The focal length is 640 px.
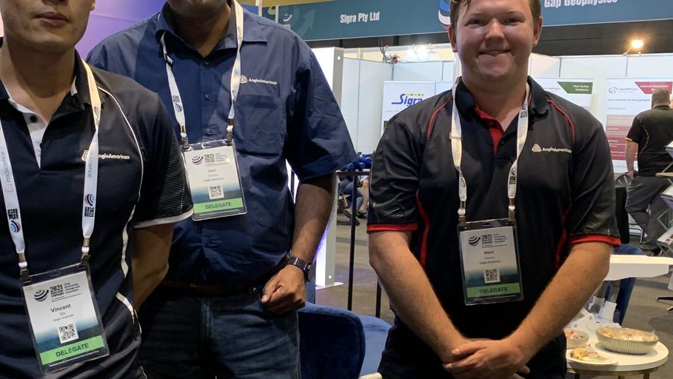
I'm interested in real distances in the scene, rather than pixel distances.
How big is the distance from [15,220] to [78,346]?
0.75ft

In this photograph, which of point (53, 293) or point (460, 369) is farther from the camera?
point (460, 369)

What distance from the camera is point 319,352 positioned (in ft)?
6.96

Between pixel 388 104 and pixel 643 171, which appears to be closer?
pixel 643 171

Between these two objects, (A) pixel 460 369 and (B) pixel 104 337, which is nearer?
(B) pixel 104 337

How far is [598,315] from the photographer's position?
358 cm

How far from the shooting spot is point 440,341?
1.44 meters

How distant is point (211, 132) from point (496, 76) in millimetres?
660

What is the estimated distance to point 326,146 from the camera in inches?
61.7

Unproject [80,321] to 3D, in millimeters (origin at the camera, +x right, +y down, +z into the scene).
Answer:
(-416, 215, 1017)

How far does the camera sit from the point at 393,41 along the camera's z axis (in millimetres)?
11796

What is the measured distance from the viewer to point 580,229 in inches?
59.3

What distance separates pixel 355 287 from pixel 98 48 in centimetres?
442

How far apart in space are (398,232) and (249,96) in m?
0.47

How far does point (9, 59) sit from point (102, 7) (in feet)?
12.9

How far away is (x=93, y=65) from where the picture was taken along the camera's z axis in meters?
1.49

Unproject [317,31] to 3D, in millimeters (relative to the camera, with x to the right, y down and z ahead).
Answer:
(-281, -2296, 9158)

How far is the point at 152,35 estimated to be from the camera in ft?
4.81

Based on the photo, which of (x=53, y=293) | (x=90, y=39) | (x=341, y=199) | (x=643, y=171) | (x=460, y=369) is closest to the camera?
(x=53, y=293)

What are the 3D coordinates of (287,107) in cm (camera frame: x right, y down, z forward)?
(-12, -20, 154)

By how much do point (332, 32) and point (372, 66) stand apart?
1172 millimetres

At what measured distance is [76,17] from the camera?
1041 millimetres

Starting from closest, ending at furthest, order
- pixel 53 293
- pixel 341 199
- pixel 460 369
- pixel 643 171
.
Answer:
pixel 53 293 < pixel 460 369 < pixel 643 171 < pixel 341 199
